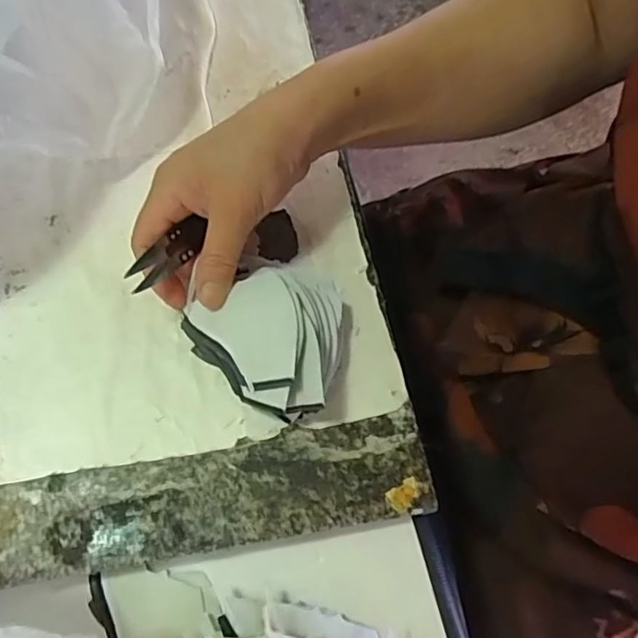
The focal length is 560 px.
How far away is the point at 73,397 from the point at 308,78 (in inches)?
9.23

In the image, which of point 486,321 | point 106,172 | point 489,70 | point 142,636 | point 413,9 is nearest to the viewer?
point 142,636

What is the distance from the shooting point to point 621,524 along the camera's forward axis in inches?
15.39

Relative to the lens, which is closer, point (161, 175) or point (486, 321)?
point (161, 175)

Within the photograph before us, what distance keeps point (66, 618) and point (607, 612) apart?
1.257 feet

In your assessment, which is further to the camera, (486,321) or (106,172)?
(486,321)

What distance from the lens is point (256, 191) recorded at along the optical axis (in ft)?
1.03

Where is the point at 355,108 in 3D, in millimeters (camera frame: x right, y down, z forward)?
(20, -120, 327)

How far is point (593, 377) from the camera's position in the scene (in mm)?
377

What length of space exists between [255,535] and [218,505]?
1.04 inches

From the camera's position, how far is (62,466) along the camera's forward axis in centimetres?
31.1

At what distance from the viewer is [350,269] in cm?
37.7

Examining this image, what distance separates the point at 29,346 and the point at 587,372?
0.36 m

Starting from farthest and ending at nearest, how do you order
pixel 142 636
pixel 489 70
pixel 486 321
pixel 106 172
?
pixel 486 321, pixel 106 172, pixel 489 70, pixel 142 636

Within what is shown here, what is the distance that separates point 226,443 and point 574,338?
0.23 metres

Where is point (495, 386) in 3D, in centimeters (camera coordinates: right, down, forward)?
(13.1, 5.2, 43.5)

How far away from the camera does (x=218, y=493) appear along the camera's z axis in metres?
0.31

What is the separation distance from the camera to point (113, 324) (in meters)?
0.35

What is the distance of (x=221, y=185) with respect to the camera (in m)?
0.31

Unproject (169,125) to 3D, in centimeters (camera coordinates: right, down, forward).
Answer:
(-11.3, -14.5, 41.3)

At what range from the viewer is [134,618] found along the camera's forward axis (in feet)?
1.00

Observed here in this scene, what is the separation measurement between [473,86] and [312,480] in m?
0.25
